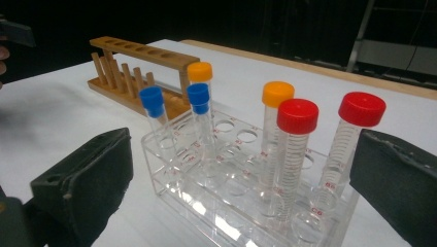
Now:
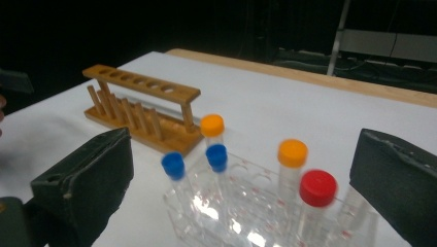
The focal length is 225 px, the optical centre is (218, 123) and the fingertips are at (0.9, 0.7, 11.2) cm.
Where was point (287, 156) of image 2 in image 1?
[271, 94]
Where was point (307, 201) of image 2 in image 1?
[284, 127]
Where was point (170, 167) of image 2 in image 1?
[148, 96]
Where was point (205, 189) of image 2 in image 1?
[188, 146]
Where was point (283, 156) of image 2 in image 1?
[268, 95]
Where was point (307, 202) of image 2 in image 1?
[284, 129]
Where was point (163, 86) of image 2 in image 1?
[163, 54]
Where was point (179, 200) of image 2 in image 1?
[158, 145]
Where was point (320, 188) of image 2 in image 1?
[298, 112]
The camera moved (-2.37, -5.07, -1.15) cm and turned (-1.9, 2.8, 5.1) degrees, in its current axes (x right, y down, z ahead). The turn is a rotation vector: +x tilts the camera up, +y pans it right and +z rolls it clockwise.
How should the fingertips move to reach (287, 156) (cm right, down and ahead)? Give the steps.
Match in image 1: (271, 94)
Lens distortion: small
Without the rotation = (271, 94) rotated by (1.9, -2.8, -5.1) degrees = (257, 83)
Shift in y = 83 - 156 = -73 px
Pixels from centre = 83 - 123 = -40 px
Depth = (focal length * move down - pixels from centre * move ahead) / shift = (225 * (-5.07) - (-40) * (-1.15)) / (-73) = (-1140.75 - 46) / (-73) = -1186.75 / (-73) = 16.3 cm
Right of the camera = (x - centre x) * depth / focal length = (287 - 218) * 16.3 / 225 = 5.0 cm
Down from the camera = (y - centre y) * depth / focal length = (156 - 123) * 16.3 / 225 = 2.4 cm
Offset = (right, down, depth) - fingertips = (5.0, 2.4, 16.3) - (0.9, 0.7, 11.2) = (4.1, 1.7, 5.1) cm
Would the fingertips close on that exact spot? no
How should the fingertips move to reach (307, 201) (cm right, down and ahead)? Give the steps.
Match in image 1: (284, 127)
Lens distortion: small
Without the rotation = (284, 127) rotated by (1.9, -2.8, -5.1) degrees = (272, 114)
Shift in y = 114 - 201 = -87 px
Pixels from centre = 114 - 123 = -9 px
Depth = (focal length * move down - pixels from centre * move ahead) / shift = (225 * (-5.07) - (-9) * (-1.15)) / (-87) = (-1140.75 - 10.35) / (-87) = -1151.1 / (-87) = 13.2 cm
Right of the camera = (x - centre x) * depth / focal length = (307 - 218) * 13.2 / 225 = 5.2 cm
Down from the camera = (y - centre y) * depth / focal length = (201 - 123) * 13.2 / 225 = 4.6 cm
Offset = (right, down, depth) - fingertips = (5.2, 4.6, 13.2) - (0.9, 0.7, 11.2) = (4.3, 3.9, 2.0) cm
Would the fingertips close on that exact spot? no
